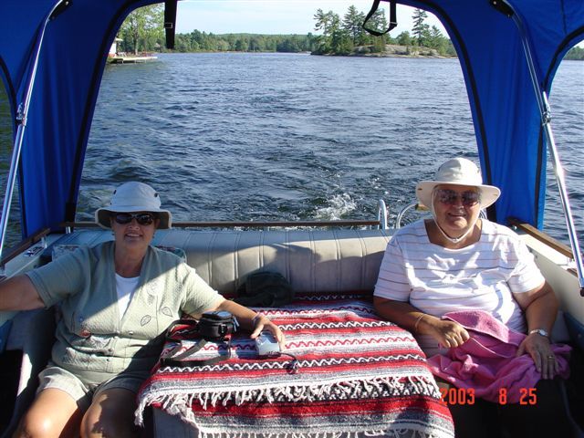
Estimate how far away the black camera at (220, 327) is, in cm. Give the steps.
Edge pixels: (197, 325), (238, 325)
Real span ≈ 16.7 cm
Span in the image = 238 - 197 = 41 px
Focal length ≈ 570 px
Distance = focal length * real span / span in the image = 570 * 16.7 / 41 = 232.2 cm
